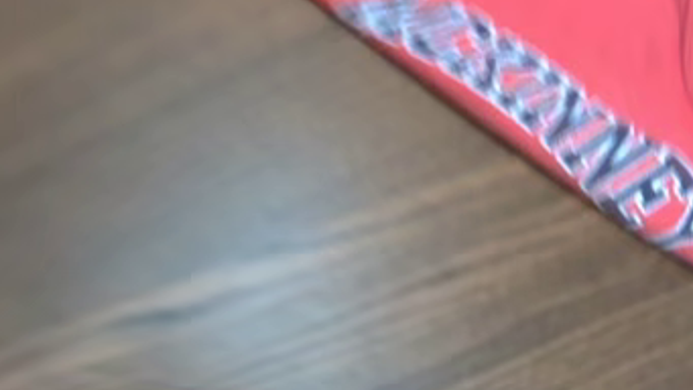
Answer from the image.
Find the distance between point <216, 181> and the camera.
[a] 19.4 centimeters
[b] 28.1 centimeters
=> [b] 28.1 centimeters
Find the distance between point <187, 94> and the camera.
[a] 14.2 centimeters
[b] 6.9 centimeters
[c] 29.1 centimeters
=> [c] 29.1 centimeters
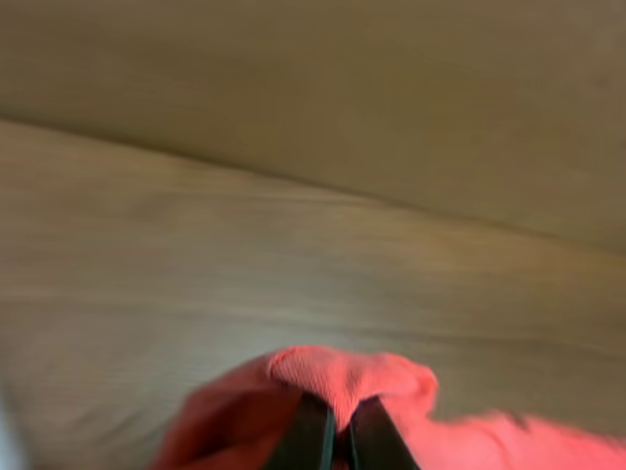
Find the distance between point <465, 118> and the camera.
[a] 20.2 centimeters
[b] 41.7 centimeters
=> [b] 41.7 centimeters
Find the distance between point <256, 239> and the camera.
[a] 33.5 centimeters
[b] 47.1 centimeters
=> [b] 47.1 centimeters
